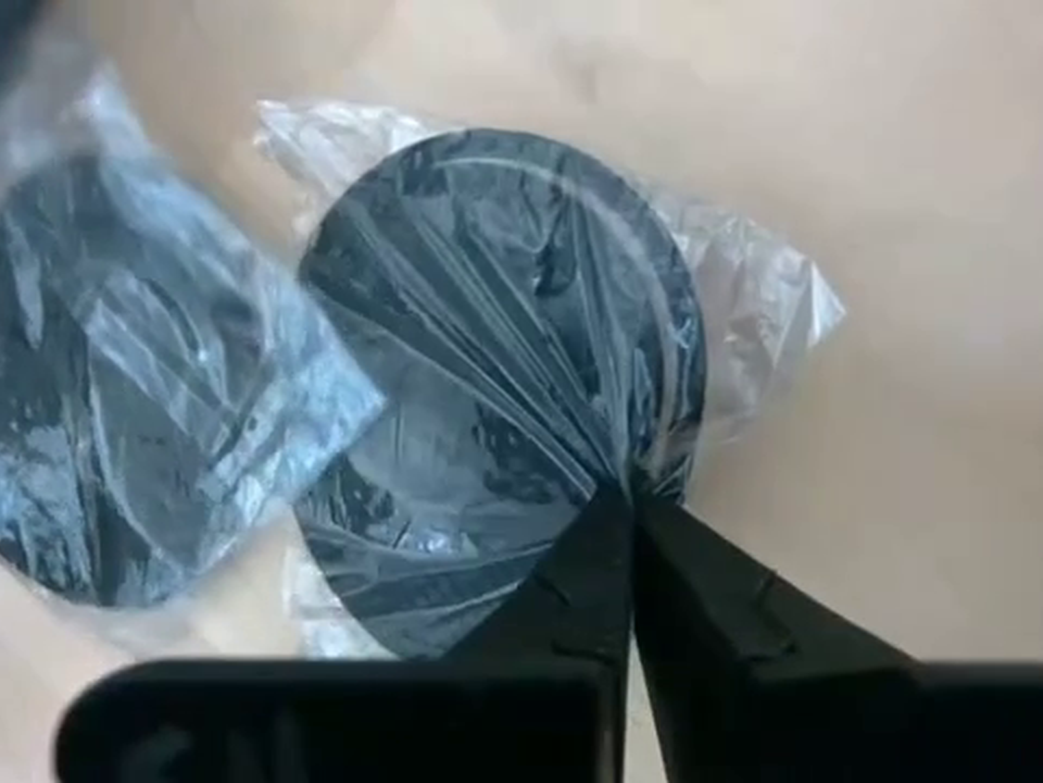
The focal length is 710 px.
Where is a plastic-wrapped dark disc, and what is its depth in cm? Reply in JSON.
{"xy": [496, 275], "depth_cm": 11.6}
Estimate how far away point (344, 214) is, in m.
0.125
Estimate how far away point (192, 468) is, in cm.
14.3
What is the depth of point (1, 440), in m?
0.154
